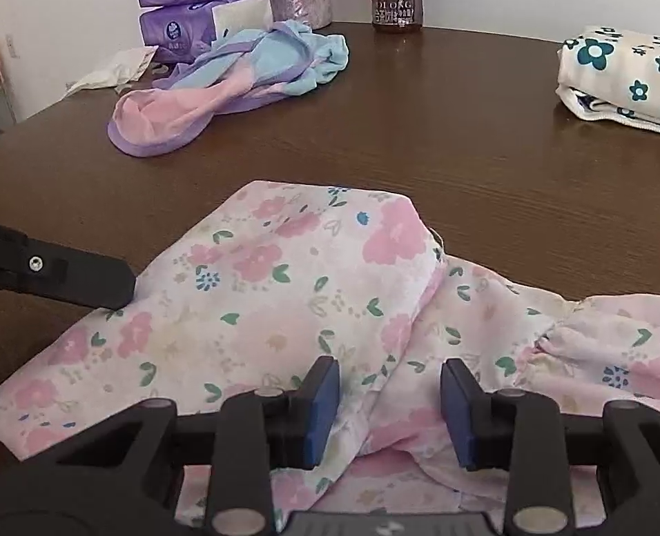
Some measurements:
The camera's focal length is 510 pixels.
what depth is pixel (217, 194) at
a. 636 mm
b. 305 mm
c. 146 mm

b.

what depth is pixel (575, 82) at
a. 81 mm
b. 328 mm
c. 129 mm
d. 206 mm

b.

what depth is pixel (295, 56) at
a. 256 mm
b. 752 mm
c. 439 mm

c.

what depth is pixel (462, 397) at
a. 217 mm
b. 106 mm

b.

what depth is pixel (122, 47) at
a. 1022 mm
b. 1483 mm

a.

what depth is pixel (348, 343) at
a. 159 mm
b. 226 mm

a.

